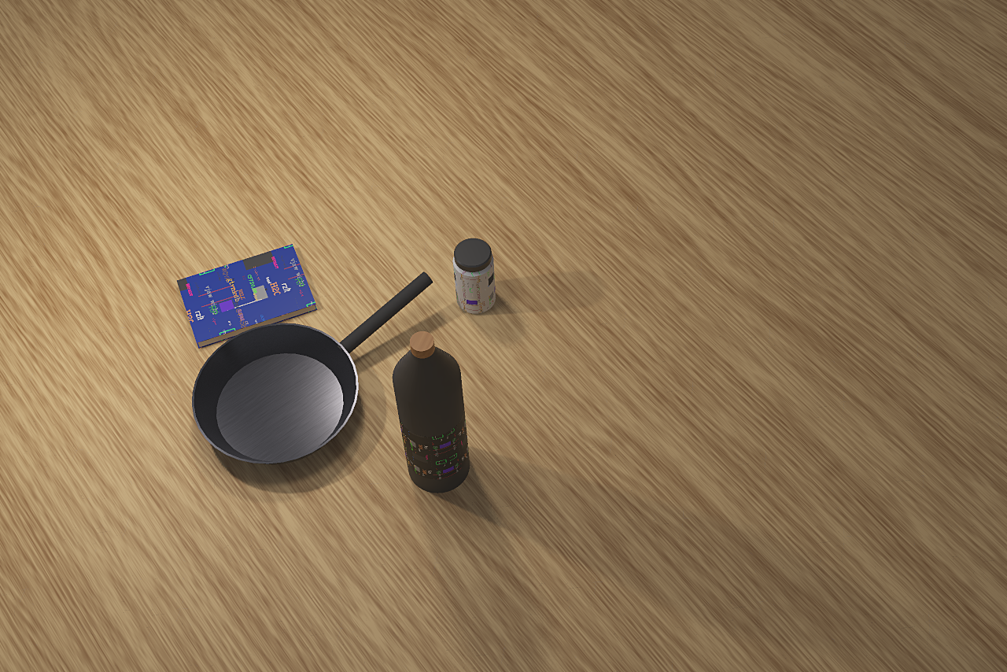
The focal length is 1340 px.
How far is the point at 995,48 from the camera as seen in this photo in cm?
234.9

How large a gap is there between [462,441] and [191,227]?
656mm

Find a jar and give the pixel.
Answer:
(474, 275)

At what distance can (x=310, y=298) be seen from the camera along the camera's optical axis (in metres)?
2.06

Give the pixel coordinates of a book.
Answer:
(245, 295)

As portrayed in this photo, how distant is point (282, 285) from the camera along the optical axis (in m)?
2.07

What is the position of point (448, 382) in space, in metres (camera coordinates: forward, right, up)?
(1.685, -0.070, -0.058)

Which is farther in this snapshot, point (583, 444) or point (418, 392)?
point (583, 444)

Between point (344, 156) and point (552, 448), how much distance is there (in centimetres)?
66.0

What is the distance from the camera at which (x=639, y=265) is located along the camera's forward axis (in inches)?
82.53

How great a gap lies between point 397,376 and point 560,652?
418 mm

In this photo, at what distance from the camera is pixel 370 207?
2.18 metres

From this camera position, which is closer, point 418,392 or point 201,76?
point 418,392

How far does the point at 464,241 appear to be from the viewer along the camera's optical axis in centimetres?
198.0

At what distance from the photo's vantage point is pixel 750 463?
189.0 centimetres

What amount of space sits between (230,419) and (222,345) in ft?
0.37

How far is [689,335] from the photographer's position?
201.7cm

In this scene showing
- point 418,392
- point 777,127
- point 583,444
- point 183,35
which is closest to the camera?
point 418,392

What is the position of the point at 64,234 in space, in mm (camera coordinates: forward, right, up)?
(2165, -709, 163)
